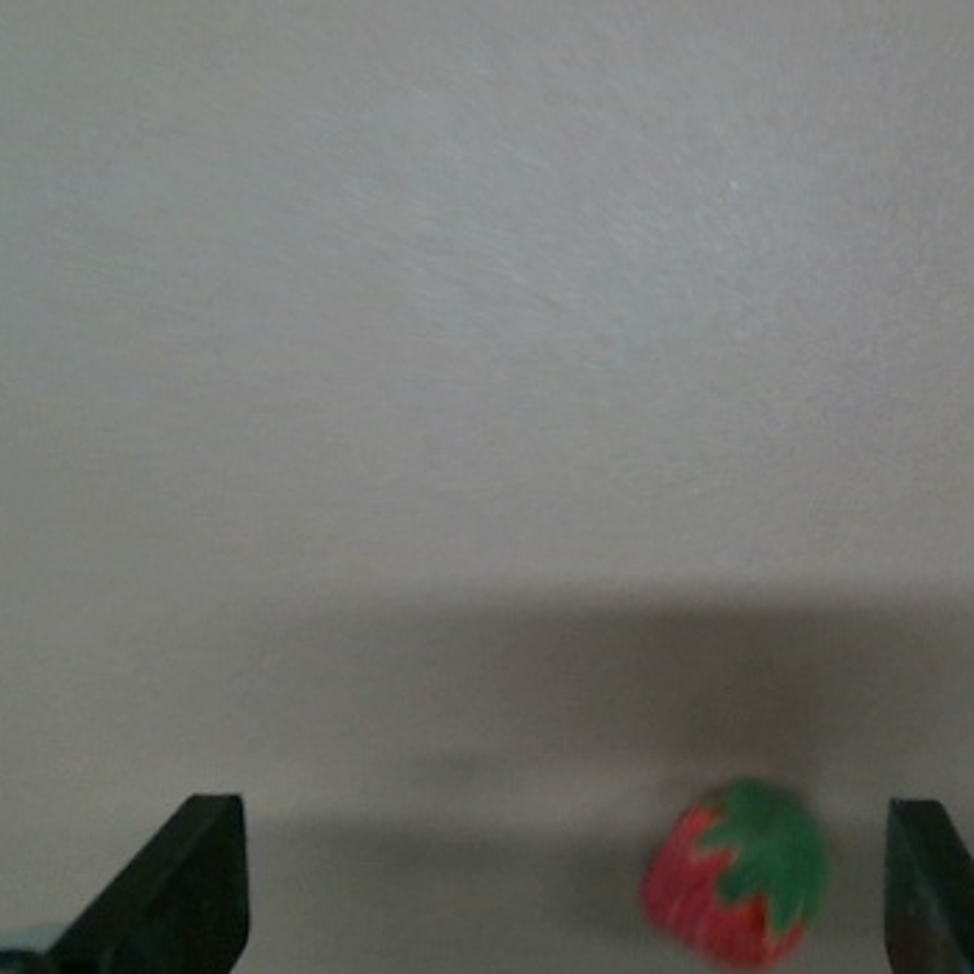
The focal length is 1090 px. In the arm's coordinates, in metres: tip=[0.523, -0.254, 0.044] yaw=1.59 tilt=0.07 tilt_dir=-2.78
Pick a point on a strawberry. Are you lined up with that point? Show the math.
Strawberry: at (735, 877)
Spot straight below the gripper: (592, 718)
Gap right in the image: about 0.028 m
Gap up in the image: about -0.025 m
Image right, in the arm's axes = (cos(yaw), sin(yaw)) = (cos(1.59), sin(1.59)) = (-0.019, 1.000)
Image up, in the arm's axes = (-sin(yaw), cos(yaw)) = (-1.000, -0.019)
Move = gap right * image right + gap up * image up = 0.028 * (-0.019, 1.000) + (-0.025) * (-1.000, -0.019) = (0.024, 0.028) m
Goal = tip + move = (0.523, -0.254) + (0.024, 0.028) = (0.547, -0.226) m
Length of the move = sqrt(0.024^2 + 0.028^2) = 0.037 m
Lined up (within 0.02 m)? 0.037 >= 0.02, so no
